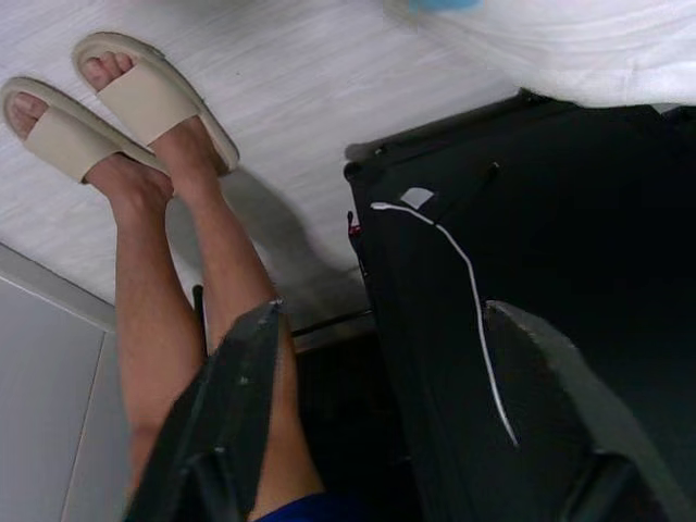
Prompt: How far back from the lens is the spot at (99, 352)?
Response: 947 mm.

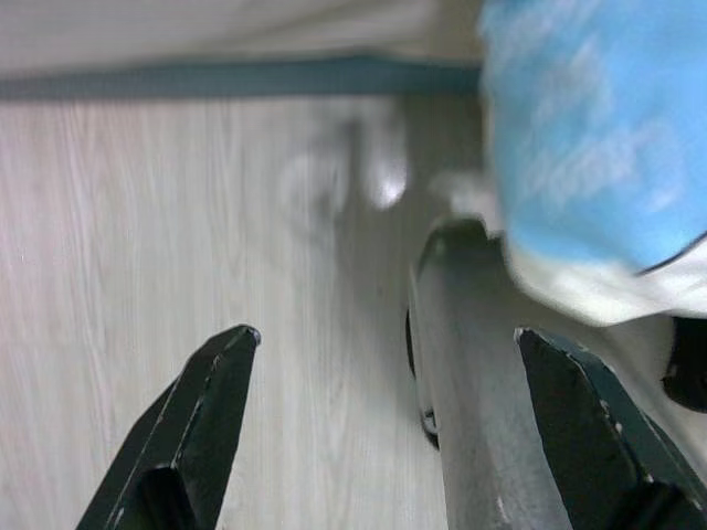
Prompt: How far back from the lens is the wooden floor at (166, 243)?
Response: 526 mm.

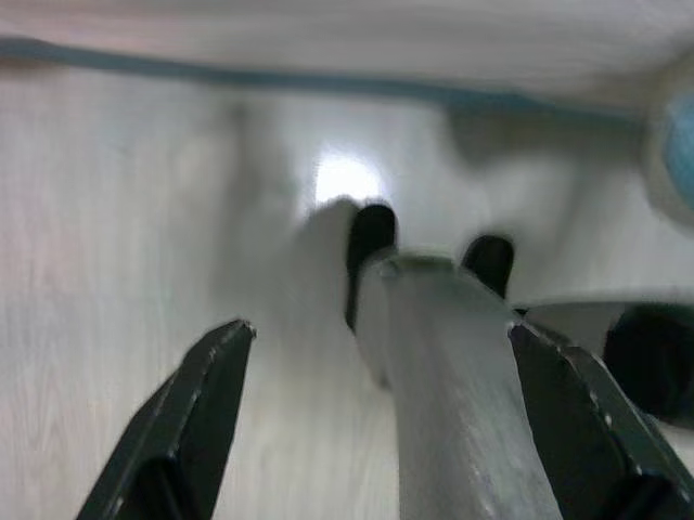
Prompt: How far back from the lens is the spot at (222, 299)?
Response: 617 mm.

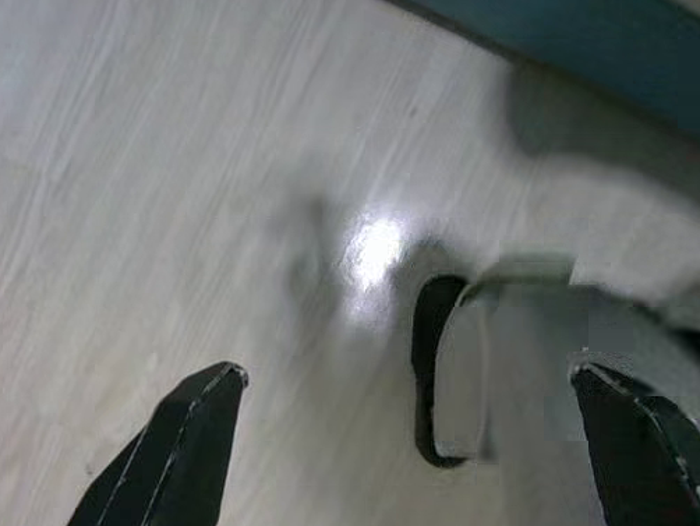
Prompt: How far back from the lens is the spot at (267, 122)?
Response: 569 mm.

